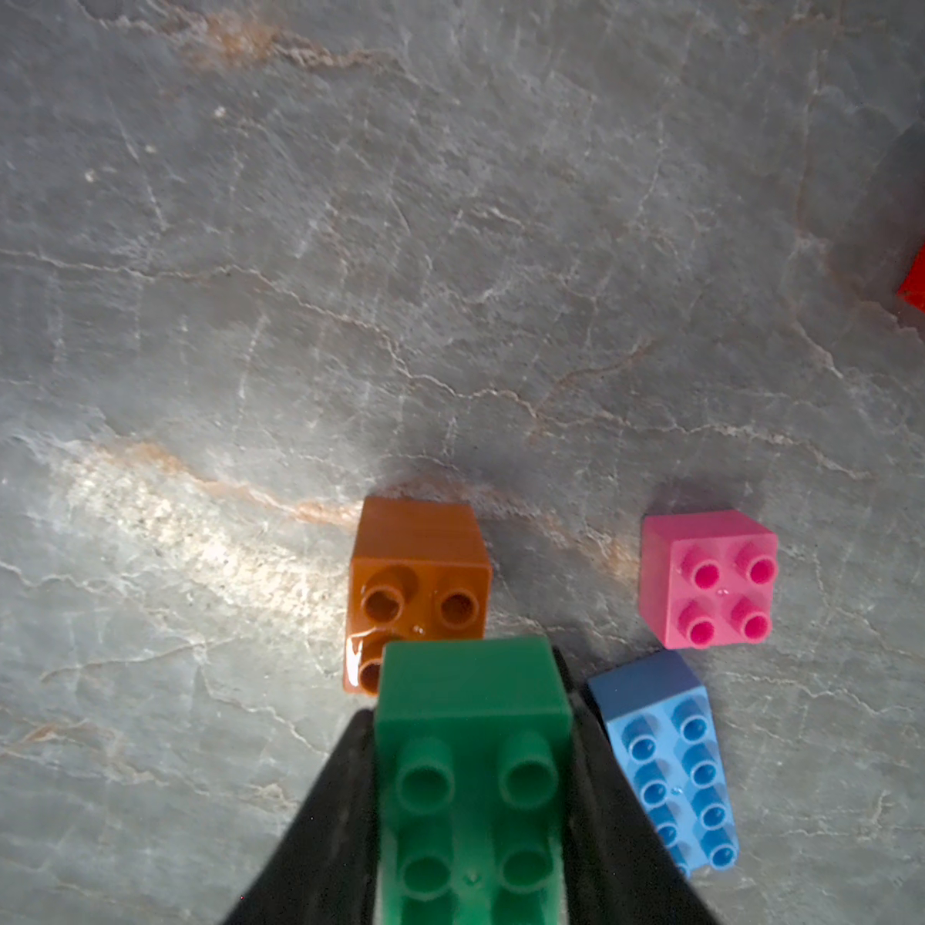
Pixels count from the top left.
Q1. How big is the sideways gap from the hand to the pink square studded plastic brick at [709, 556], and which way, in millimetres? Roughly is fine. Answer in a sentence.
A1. It comes to 65 mm right.

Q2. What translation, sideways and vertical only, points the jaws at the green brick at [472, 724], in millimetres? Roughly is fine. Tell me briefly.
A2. About 1 mm right and 17 mm up.

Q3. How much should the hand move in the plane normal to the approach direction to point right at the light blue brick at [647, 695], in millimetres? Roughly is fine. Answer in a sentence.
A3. Move 55 mm right and 45 mm down.

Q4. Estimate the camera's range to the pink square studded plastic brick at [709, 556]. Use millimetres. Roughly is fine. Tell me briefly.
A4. Approximately 141 mm.

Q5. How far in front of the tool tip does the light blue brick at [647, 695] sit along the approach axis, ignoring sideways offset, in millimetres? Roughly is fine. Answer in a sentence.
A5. It's 48 mm.

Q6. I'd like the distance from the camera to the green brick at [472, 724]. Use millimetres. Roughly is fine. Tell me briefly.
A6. Roughly 80 mm.

